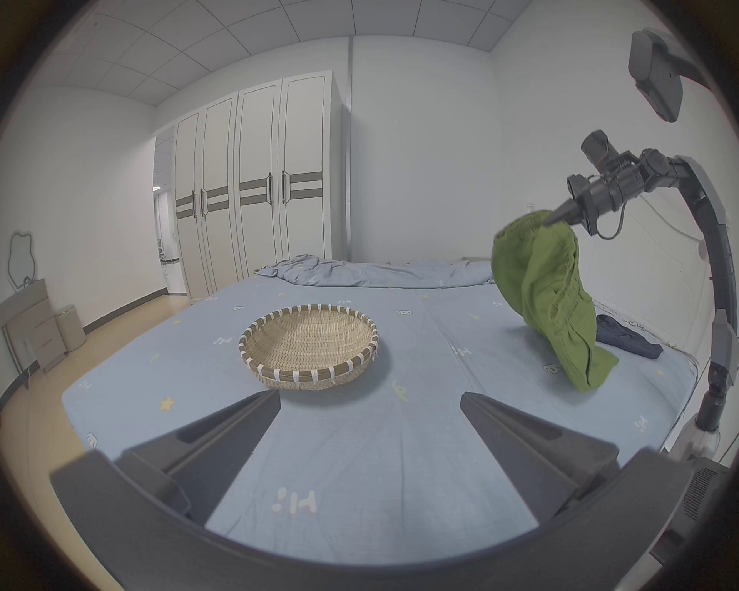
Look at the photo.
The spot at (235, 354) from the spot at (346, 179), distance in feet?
roughly 5.8 feet
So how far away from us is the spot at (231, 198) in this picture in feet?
roughly 4.2 feet
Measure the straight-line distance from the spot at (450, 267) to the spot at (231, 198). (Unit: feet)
roughly 5.6 feet
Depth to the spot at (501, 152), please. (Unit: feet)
roughly 5.1 feet
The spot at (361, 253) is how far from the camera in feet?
roughly 6.4 feet
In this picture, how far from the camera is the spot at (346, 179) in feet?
roughly 5.5 feet
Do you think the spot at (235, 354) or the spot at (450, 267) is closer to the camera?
the spot at (235, 354)
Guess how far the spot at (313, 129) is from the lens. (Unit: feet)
roughly 3.7 feet
